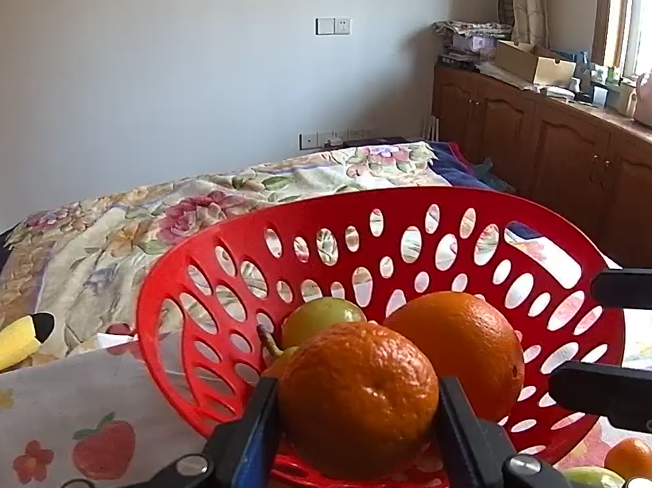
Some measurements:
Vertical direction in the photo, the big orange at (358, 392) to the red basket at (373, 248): up.
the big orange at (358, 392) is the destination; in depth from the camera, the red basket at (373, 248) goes closer
